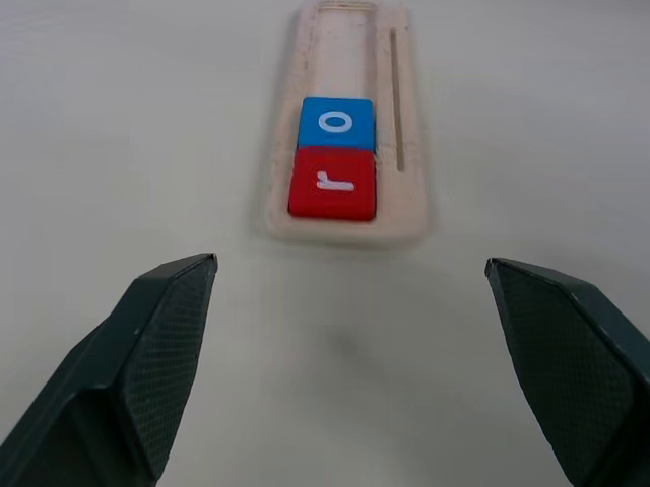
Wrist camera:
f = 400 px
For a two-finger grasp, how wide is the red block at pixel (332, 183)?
That'd be about 3.5 centimeters.
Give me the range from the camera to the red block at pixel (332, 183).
Roughly 16.5 centimeters.
